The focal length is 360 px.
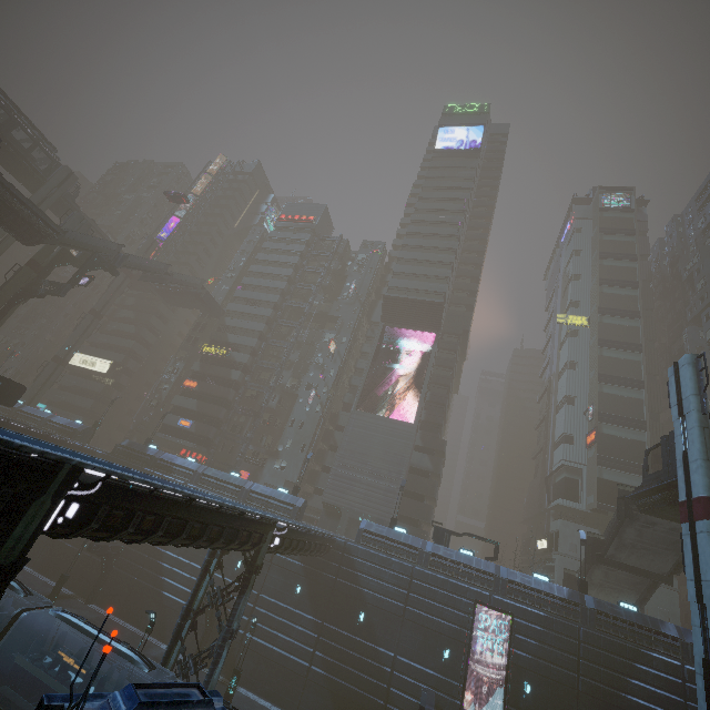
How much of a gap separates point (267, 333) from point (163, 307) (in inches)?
1039

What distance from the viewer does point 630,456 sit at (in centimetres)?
4491

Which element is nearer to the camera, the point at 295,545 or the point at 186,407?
the point at 295,545

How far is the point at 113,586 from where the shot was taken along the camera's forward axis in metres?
33.1

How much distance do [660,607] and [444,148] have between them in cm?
7597

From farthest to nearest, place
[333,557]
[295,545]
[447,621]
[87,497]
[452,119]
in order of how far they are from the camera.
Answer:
[452,119], [333,557], [447,621], [295,545], [87,497]

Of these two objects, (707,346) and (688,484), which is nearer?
(688,484)

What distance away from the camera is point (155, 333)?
69.3m

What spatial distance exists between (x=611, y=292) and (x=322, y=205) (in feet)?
176

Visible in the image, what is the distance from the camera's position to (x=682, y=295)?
65750 millimetres

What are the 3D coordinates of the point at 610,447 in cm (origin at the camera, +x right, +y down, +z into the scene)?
(3304, 1197, 4588)

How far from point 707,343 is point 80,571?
268 feet

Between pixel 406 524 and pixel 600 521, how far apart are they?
24.2 metres

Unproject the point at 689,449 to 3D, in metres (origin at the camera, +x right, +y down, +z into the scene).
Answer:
(17.53, 4.97, 18.61)

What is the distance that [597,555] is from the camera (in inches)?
1176

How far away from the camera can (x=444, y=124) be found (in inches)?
2719

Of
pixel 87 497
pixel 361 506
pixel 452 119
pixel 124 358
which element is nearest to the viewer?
pixel 87 497

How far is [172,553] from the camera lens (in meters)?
33.8

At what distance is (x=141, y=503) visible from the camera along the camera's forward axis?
10750mm

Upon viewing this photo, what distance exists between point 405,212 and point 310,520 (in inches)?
2315

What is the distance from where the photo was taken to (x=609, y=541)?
2930cm

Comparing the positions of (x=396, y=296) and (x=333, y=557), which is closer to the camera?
(x=333, y=557)

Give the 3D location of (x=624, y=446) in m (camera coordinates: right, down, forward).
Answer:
(34.58, 11.76, 45.62)
